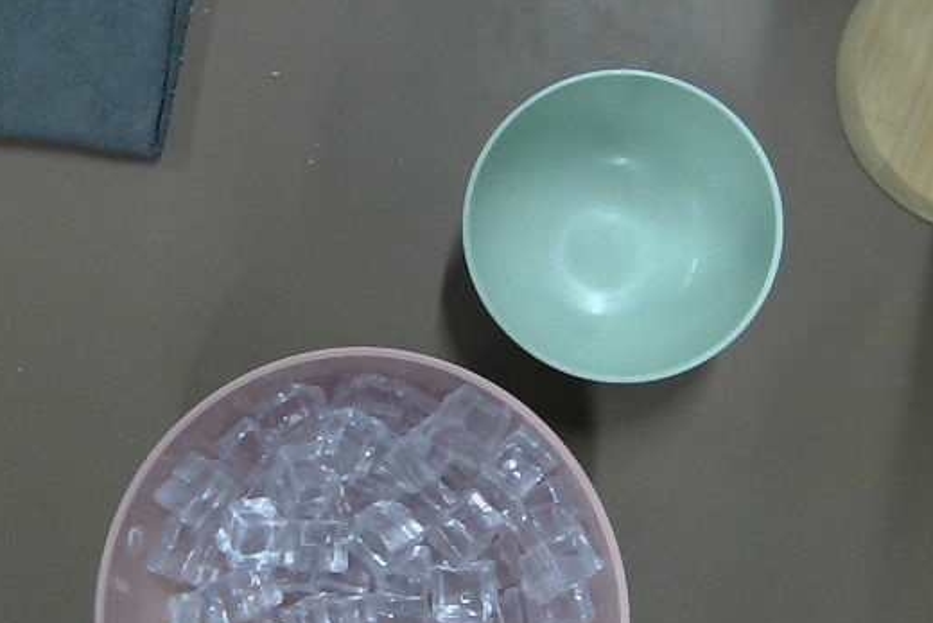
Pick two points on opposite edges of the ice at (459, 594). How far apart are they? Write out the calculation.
Actual span ≈ 2.9 cm
Edge pixels: (429, 598), (496, 590)
Apparent span = √((496 - 429)² + (598 - 590)²) = 67 px
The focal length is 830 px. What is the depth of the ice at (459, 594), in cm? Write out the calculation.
Distance from the camera = focal length · actual span / apparent span = 830 · 2.9 / 67 = 35.9 cm
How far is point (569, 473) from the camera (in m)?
0.307
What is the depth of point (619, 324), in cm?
39.1
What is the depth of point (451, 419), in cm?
32.5
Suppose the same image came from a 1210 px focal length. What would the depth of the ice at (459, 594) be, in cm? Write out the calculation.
Distance from the camera = focal length · actual span / apparent span = 1210 · 2.9 / 67 = 52.4 cm
